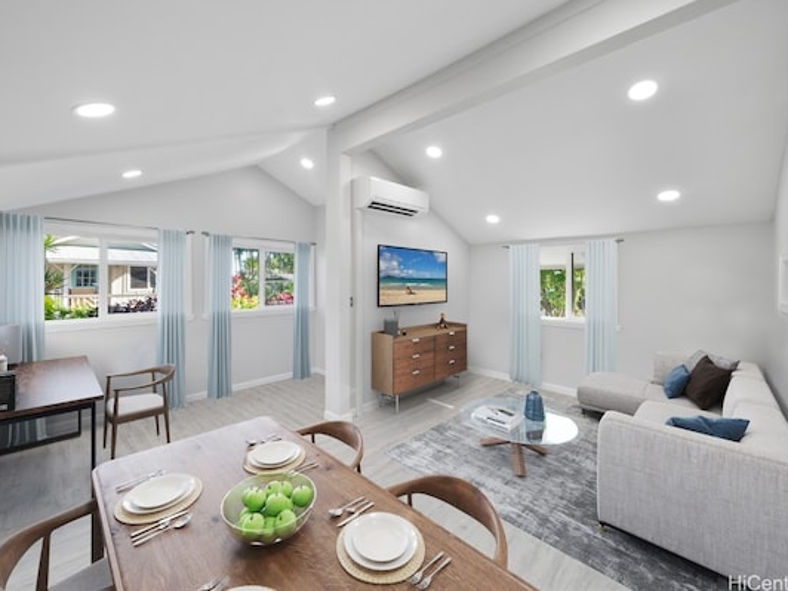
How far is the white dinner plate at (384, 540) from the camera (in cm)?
104.6
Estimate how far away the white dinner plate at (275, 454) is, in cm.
153.2
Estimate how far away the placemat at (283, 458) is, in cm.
146.2
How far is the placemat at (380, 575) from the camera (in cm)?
95.9
